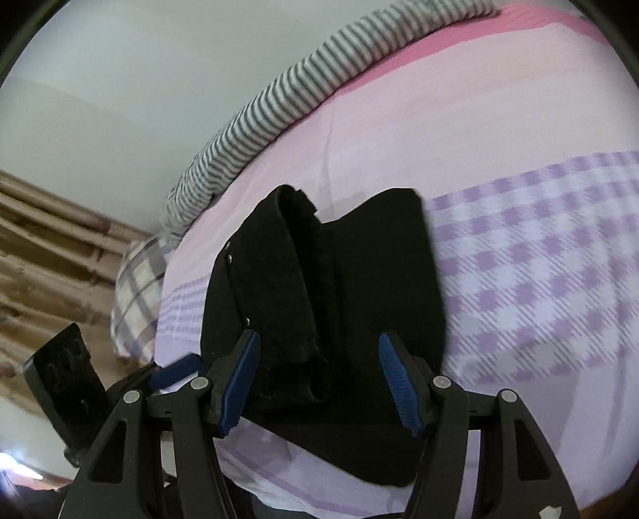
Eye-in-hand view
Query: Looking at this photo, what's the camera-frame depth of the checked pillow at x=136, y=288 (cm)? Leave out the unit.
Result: 72.1
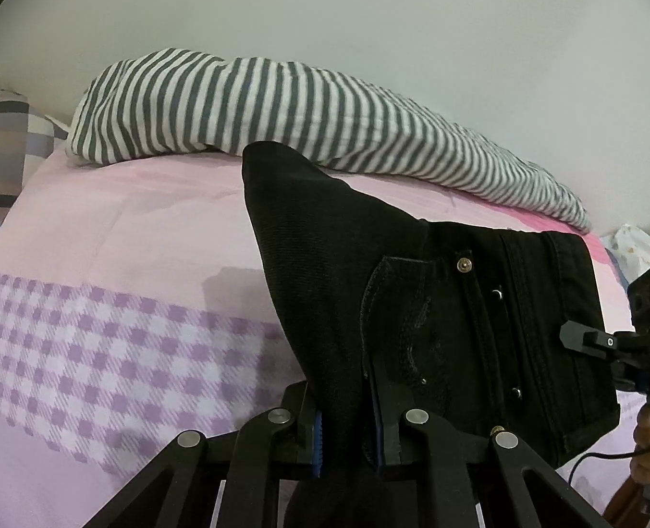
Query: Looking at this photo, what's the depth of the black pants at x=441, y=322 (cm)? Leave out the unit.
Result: 14.8
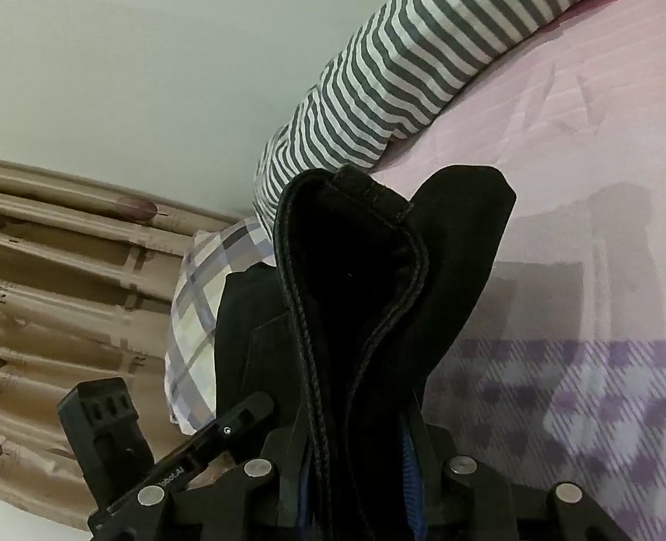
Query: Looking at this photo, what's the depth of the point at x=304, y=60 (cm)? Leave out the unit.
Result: 47.1
